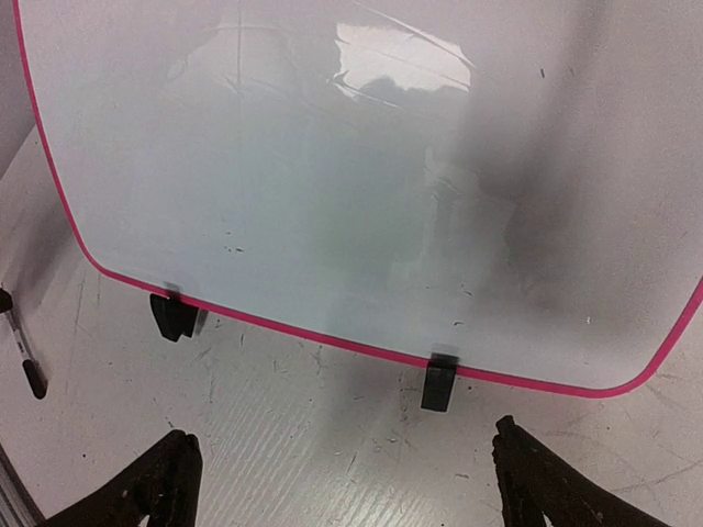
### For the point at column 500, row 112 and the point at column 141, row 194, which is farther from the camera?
point at column 141, row 194

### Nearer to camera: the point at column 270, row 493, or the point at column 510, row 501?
point at column 510, row 501

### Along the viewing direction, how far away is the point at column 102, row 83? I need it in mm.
144

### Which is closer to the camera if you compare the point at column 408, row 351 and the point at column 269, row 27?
point at column 269, row 27

